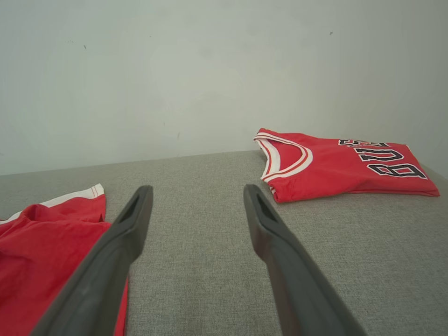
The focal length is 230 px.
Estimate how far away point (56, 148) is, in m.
0.615
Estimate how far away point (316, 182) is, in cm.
27.4
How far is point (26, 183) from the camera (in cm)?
42.3
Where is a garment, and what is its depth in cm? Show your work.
Location: (319, 167)
Opposite edges: (266, 165), (416, 159)
Apparent size = √((416 - 266)² + (165 - 159)²) = 150 px
True size ≈ 19.1 cm
Distance = focal length · true size / apparent size = 230 · 19.1 / 150 = 29.3 cm
